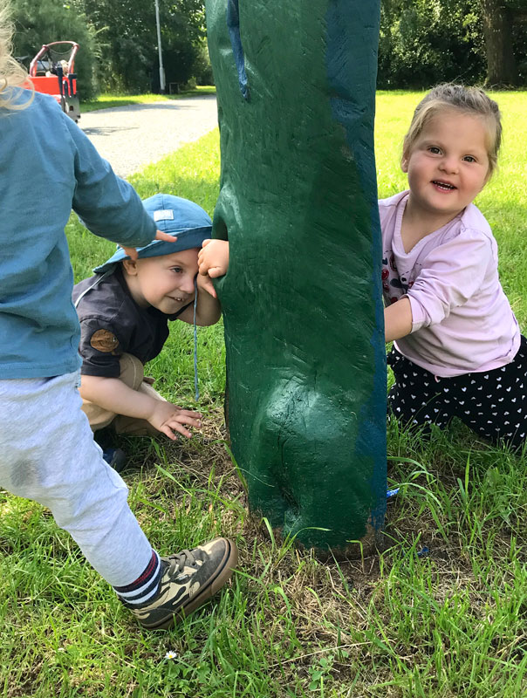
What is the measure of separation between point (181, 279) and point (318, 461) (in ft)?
2.56

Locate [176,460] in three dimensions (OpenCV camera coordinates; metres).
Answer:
(-0.30, 0.39, 2.29)

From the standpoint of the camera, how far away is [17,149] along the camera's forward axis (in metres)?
1.30

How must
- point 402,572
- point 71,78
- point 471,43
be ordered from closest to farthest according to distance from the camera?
1. point 402,572
2. point 71,78
3. point 471,43

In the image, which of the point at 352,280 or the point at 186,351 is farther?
the point at 186,351

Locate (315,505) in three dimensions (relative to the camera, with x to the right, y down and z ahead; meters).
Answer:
(0.13, 0.40, 1.68)

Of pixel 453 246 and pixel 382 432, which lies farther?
pixel 453 246

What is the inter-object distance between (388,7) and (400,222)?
30.2 m

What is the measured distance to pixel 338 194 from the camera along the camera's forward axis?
1.43m

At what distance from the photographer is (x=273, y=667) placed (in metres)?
1.47

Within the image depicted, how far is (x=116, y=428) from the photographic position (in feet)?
7.77

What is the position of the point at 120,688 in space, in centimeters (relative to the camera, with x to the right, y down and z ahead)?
(-31, 75, 144)

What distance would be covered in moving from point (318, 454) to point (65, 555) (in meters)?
0.80

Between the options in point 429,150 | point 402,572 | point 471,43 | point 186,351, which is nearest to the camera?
point 402,572

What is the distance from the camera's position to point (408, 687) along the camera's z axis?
1376 mm

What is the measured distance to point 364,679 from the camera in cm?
144

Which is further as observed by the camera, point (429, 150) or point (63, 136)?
point (429, 150)

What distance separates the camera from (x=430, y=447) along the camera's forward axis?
7.31 feet

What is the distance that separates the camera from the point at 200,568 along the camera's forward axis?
164 cm

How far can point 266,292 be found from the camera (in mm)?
1673

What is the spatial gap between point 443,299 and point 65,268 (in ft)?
3.46

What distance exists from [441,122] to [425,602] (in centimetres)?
134

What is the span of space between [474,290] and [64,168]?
1.21m
